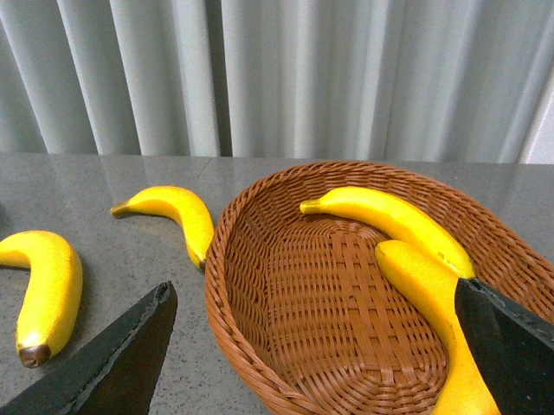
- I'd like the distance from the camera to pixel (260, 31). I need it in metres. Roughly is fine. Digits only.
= 0.56
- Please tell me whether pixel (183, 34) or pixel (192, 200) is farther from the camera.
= pixel (183, 34)
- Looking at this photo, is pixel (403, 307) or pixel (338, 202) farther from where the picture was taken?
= pixel (338, 202)
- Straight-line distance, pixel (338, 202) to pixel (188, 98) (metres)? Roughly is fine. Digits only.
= 0.37
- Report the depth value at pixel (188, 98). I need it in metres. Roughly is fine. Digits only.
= 0.61
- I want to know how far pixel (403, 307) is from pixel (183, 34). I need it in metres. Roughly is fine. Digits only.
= 0.52
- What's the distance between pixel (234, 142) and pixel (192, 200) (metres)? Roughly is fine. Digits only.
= 0.25
